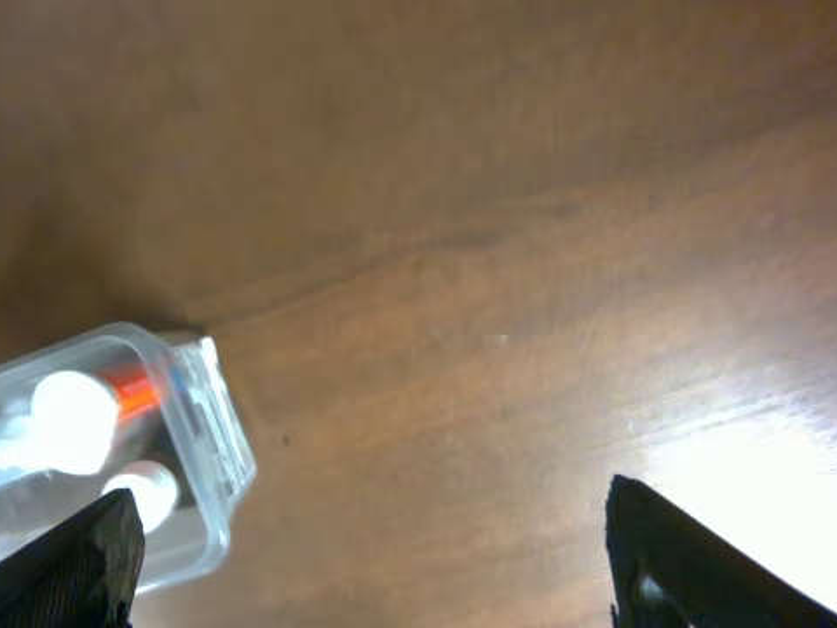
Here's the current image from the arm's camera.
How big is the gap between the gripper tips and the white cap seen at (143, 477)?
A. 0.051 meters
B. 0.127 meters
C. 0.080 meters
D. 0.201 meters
D
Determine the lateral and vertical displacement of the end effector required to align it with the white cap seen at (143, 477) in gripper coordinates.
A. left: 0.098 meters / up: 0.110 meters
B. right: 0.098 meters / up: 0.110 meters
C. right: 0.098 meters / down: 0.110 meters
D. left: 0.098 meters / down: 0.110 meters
D
